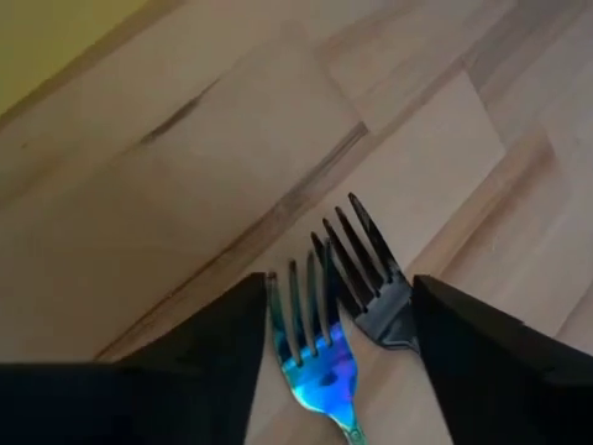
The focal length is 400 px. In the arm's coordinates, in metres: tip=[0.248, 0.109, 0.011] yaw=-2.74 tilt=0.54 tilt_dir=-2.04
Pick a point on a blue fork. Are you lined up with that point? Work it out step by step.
Blue fork: at (319, 371)
Spot straight below the gripper: (309, 282)
Error right in the picture ≈ 0.002 m
Error up in the picture ≈ -0.029 m
Picture right, in the arm's axes = (cos(yaw), sin(yaw)) = (cos(-2.74), sin(-2.74)) = (-0.920, -0.391)
Picture up, in the arm's axes = (-sin(yaw), cos(yaw)) = (0.391, -0.920)
Move = error right × picture right + error up × picture up = 0.002 × (-0.920, -0.391) + (-0.029) × (0.391, -0.920) = (-0.013, 0.026) m
Target = tip + move = (0.248, 0.109) + (-0.013, 0.026) = (0.235, 0.135) m
Distance to move = √((-0.013)² + 0.026²) = 0.029 m
Lined up (within 0.02 m)? 0.029 ≥ 0.02, so no
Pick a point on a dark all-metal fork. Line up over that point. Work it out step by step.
Dark all-metal fork: at (377, 302)
Spot straight below the gripper: (309, 282)
Error right in the picture ≈ 0.027 m
Error up in the picture ≈ -0.008 m
Picture right, in the arm's axes = (cos(yaw), sin(yaw)) = (cos(-2.74), sin(-2.74)) = (-0.920, -0.391)
Picture up, in the arm's axes = (-sin(yaw), cos(yaw)) = (0.391, -0.920)
Move = error right × picture right + error up × picture up = 0.027 × (-0.920, -0.391) + (-0.008) × (0.391, -0.920) = (-0.028, -0.003) m
Target = tip + move = (0.248, 0.109) + (-0.028, -0.003) = (0.220, 0.106) m
Distance to move = √((-0.028)² + (-0.003)²) = 0.028 m
Lined up before moving (within 0.02 m)? 0.028 ≥ 0.02, so no
